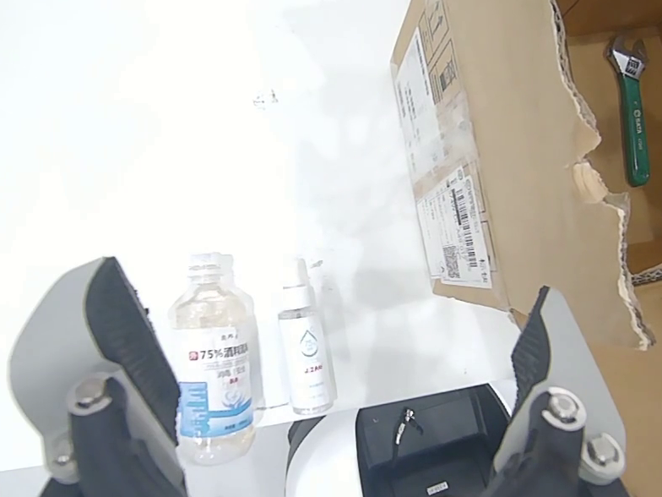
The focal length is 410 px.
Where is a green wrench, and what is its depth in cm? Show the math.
Position in the image: (630, 63)
Endpoints: (626, 47), (630, 184)
Size in pixels = √((630 − 626)² + (184 − 47)²) = 137 px
Actual size ≈ 14.2 cm
Distance from the camera = focal length × actual size ÷ size in pixels = 410 × 14.2 ÷ 137 = 42.5 cm
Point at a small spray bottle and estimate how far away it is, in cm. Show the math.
Position in the image: (311, 377)
Endpoints: (292, 258), (315, 414)
Size in pixels = √((315 − 292)² + (414 − 258)²) = 158 px
Actual size ≈ 14.7 cm
Distance from the camera = focal length × actual size ÷ size in pixels = 410 × 14.7 ÷ 158 = 38.1 cm
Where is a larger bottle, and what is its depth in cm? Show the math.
Position in the image: (209, 318)
Endpoints: (205, 254), (214, 464)
Size in pixels = √((214 − 205)² + (464 − 254)²) = 210 px
Actual size ≈ 17.8 cm
Distance from the camera = focal length × actual size ÷ size in pixels = 410 × 17.8 ÷ 210 = 34.8 cm
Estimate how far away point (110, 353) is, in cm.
9.0
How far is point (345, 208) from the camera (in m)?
0.400
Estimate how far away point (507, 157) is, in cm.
17.6
